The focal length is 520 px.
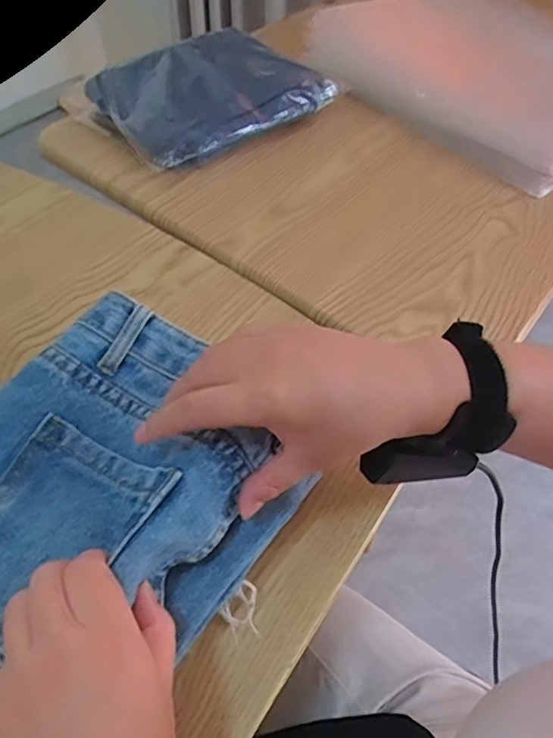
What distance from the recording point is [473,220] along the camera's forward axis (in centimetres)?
56.3

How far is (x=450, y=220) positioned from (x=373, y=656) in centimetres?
44.4

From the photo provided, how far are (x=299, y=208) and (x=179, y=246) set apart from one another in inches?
5.40

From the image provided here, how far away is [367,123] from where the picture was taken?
0.660 metres

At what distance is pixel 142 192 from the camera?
56.3cm

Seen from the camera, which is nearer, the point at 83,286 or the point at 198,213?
the point at 83,286

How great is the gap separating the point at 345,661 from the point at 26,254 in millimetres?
490

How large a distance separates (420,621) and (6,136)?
2129mm

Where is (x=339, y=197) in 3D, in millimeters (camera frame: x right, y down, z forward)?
(70, -189, 570)

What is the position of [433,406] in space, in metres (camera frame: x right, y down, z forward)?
(0.080, 0.019, 0.263)

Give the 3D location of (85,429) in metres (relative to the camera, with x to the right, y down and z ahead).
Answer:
(-0.124, 0.039, 0.336)

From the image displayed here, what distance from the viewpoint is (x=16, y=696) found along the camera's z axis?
8.42 inches

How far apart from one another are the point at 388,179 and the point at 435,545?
803 mm

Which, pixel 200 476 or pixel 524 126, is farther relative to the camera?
pixel 524 126

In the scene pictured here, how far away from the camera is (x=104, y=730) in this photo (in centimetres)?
20.4

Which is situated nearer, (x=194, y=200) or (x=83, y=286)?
(x=83, y=286)

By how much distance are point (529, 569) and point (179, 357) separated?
100.9 cm

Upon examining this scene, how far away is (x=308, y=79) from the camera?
633mm

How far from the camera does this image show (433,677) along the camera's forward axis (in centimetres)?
47.5

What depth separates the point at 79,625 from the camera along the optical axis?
0.731ft

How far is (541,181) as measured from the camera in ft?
1.951

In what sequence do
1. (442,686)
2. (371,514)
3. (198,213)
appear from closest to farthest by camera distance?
(371,514) → (442,686) → (198,213)

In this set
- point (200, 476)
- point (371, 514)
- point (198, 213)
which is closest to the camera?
point (200, 476)
